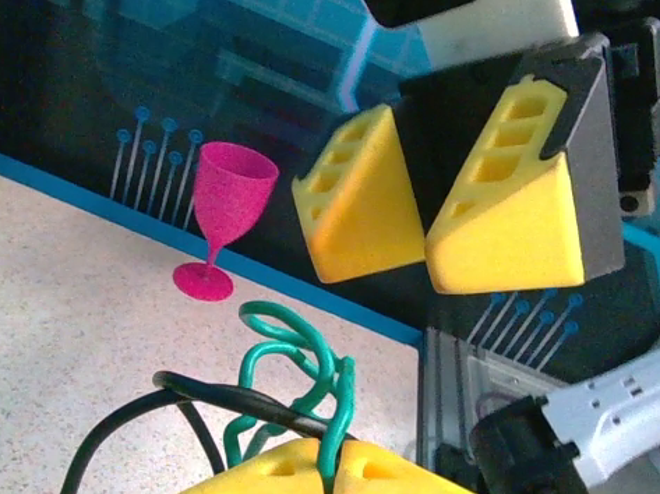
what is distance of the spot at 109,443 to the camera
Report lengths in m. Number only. 0.434
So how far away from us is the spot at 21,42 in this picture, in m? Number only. 0.675
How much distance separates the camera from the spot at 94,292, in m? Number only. 0.575
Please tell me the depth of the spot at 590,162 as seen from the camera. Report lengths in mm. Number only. 135
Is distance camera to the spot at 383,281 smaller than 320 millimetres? No.
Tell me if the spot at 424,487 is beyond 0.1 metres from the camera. No.
